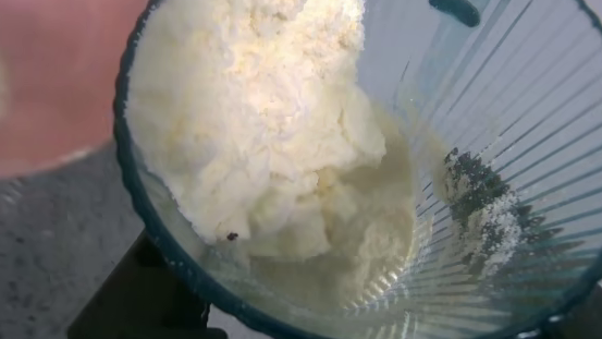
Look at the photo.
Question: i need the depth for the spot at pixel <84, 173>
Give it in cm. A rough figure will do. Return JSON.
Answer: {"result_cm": 20}

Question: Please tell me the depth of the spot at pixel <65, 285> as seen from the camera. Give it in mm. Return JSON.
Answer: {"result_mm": 182}

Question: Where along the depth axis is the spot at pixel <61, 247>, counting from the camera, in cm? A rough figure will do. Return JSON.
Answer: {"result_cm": 18}

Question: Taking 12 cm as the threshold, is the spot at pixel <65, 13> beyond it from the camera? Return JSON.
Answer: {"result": true}

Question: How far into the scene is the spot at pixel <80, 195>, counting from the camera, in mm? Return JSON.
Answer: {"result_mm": 195}

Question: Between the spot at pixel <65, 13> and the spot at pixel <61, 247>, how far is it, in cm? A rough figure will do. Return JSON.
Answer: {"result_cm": 12}

